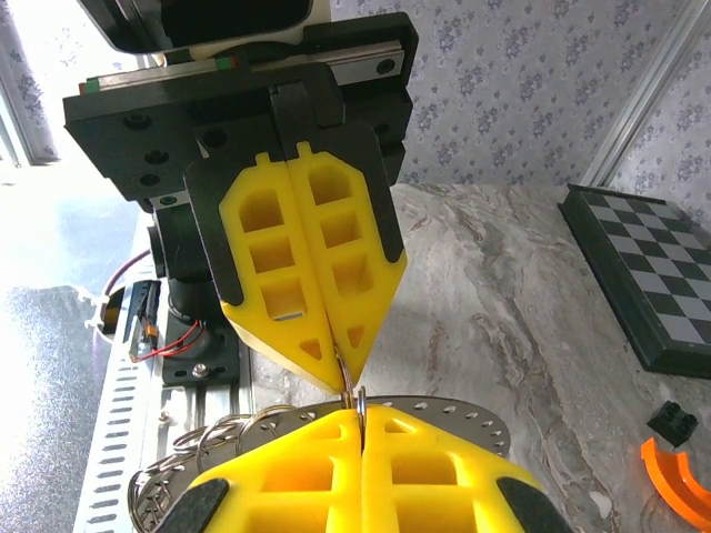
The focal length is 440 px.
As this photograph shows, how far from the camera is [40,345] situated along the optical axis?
1.343 feet

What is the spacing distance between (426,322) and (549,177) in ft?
1.807

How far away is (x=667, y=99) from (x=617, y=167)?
0.471 ft

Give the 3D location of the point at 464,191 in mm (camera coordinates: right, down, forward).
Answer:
(186, -131, 749)

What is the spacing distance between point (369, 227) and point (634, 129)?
90.6cm

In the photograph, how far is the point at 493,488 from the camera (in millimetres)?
61

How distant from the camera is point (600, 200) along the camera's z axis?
0.718m

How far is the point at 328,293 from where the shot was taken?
11.6 centimetres

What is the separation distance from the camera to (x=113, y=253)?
51.2cm

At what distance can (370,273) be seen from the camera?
11.9 cm

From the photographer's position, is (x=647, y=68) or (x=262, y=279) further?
(x=647, y=68)

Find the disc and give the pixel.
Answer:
(456, 416)

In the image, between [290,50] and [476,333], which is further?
[476,333]

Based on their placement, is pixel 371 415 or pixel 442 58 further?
pixel 442 58

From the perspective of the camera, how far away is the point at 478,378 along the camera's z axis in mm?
460

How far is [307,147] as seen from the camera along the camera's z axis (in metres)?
0.117

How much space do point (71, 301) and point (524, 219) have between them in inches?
25.35

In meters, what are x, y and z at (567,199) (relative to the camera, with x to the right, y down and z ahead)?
(0.363, -0.117, 0.747)
